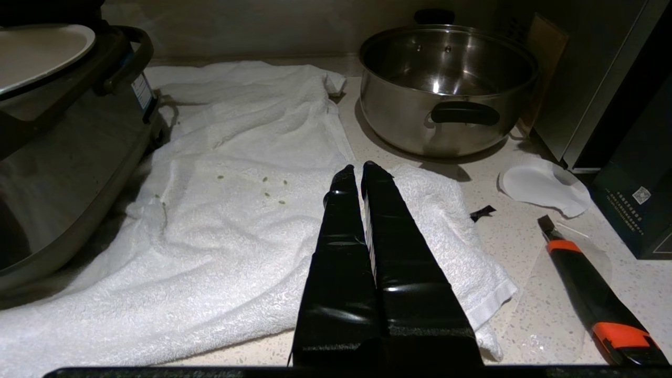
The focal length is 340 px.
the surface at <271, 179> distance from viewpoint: 44.7 cm.
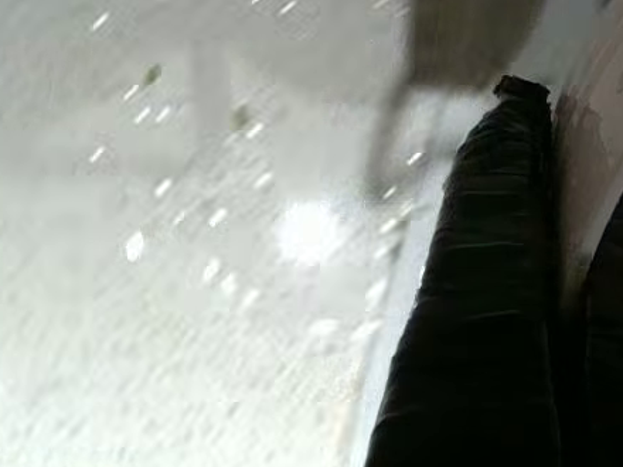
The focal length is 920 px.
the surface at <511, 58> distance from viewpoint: 34.5 cm.
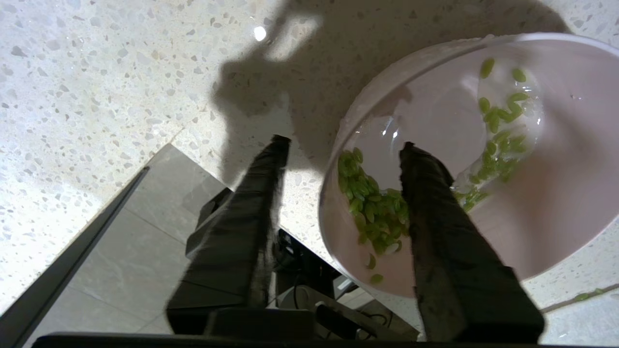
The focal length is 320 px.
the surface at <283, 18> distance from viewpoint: 12.2 cm.
